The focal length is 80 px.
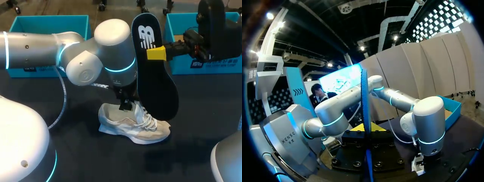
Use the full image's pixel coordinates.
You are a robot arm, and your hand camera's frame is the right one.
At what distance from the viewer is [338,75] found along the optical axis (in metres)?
1.71

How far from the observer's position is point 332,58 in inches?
212.97

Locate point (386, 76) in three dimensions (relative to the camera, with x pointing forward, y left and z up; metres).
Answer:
(1.867, -0.431, 0.398)

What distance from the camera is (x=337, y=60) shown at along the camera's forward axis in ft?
18.24

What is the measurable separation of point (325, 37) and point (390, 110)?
483.5cm

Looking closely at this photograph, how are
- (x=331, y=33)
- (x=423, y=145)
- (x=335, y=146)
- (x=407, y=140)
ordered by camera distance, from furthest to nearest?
(x=331, y=33), (x=335, y=146), (x=407, y=140), (x=423, y=145)

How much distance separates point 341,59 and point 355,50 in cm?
126.2

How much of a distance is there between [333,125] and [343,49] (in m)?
5.91

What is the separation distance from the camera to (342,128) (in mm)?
322

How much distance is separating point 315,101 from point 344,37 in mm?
4215

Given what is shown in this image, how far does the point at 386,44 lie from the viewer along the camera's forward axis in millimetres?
5117

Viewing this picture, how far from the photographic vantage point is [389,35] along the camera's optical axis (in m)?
4.69

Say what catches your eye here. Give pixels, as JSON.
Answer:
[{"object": "insole", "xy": [365, 114]}]

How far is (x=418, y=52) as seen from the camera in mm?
1612

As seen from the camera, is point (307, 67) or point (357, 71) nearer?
point (357, 71)

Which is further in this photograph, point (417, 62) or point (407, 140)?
point (417, 62)

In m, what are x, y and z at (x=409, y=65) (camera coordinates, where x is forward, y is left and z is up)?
(1.608, -0.976, 0.643)

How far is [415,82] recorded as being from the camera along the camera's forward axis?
1662 mm
